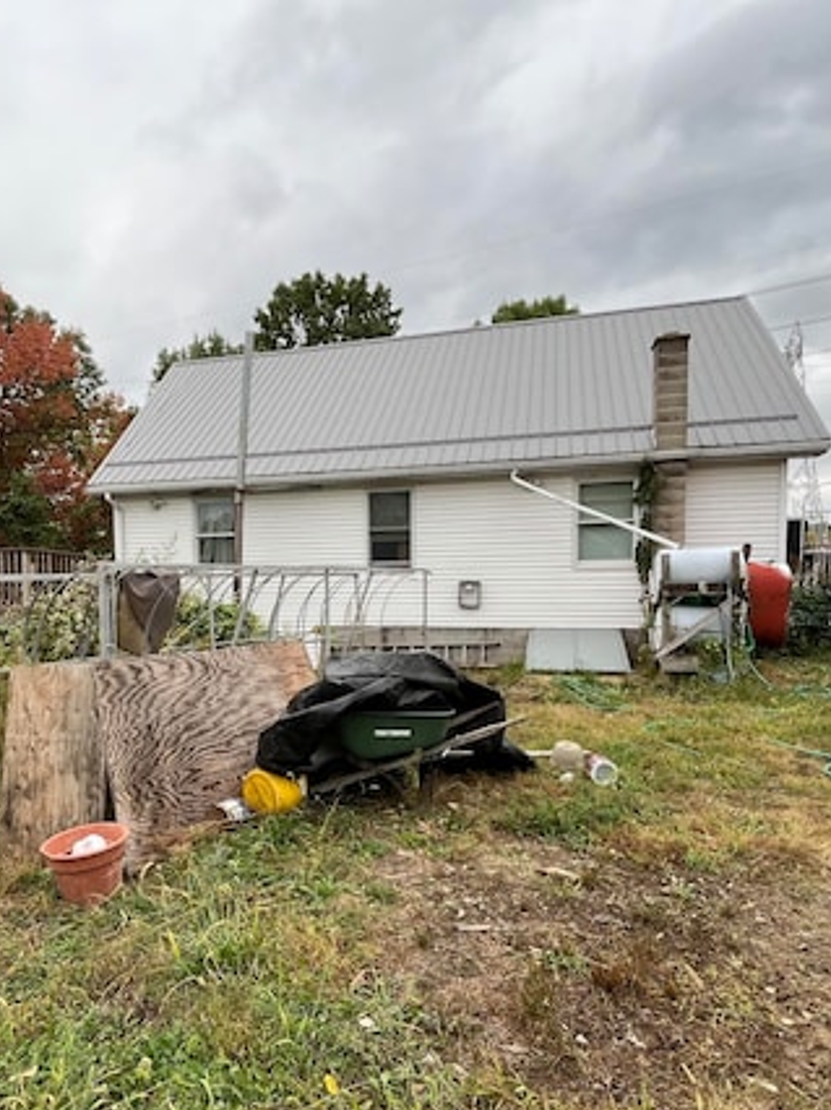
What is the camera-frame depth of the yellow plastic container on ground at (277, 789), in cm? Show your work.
Edges: (240, 792), (306, 792)
Physical span parallel to the image plane ≈ 36.4 cm
Span in the image = 306 - 240 = 66 px
Focal length ≈ 650 px
Depth = focal length × physical span / span in the image = 650 × 36.4 / 66 = 358.5 cm
